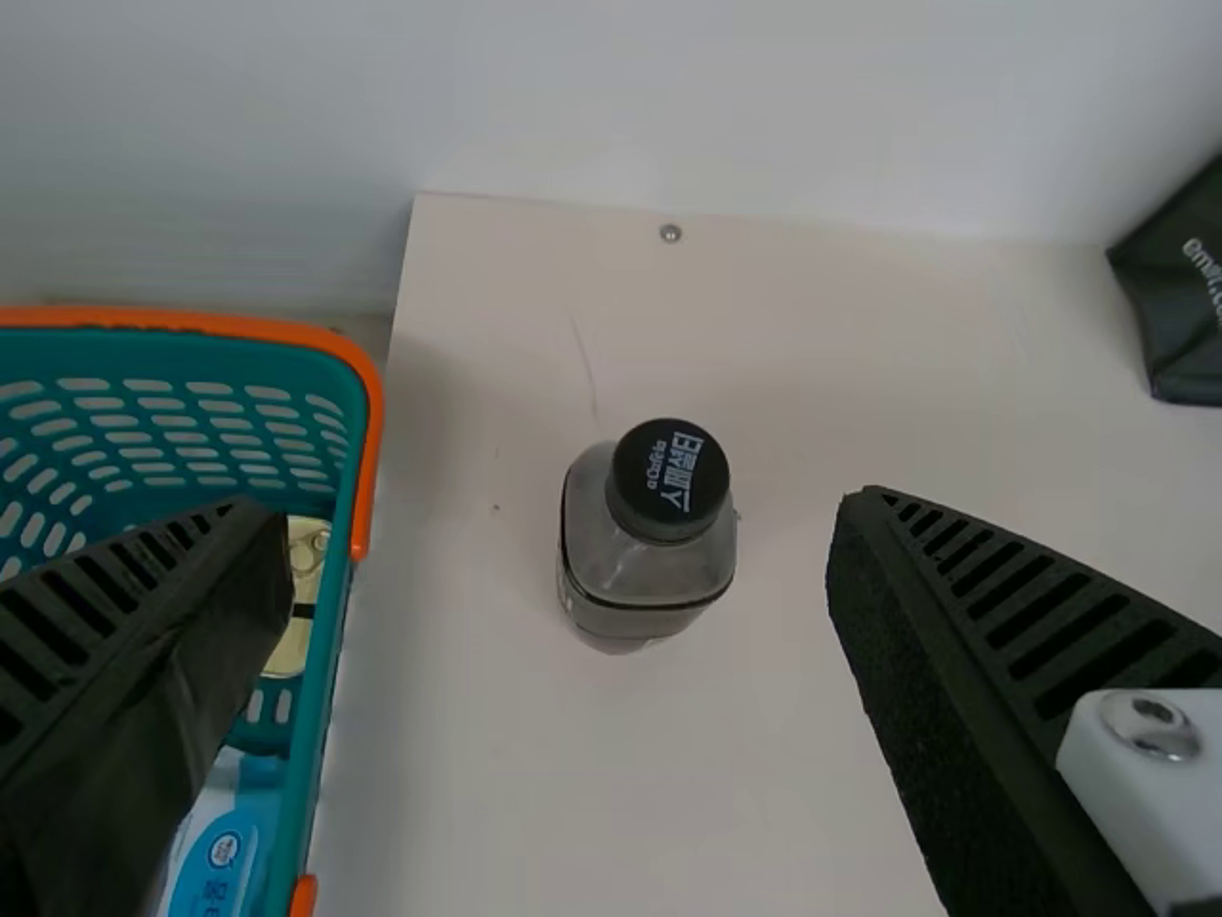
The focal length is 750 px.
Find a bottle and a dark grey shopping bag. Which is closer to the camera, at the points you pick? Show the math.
Bottle: pixel (646, 507), depth ≈ 23.0 cm
Dark grey shopping bag: pixel (1169, 266), depth ≈ 47.9 cm
Comparison: 23.0 < 47.9
Answer: bottle
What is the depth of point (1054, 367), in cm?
48.5
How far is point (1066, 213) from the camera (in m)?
0.501
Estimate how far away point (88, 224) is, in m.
0.512
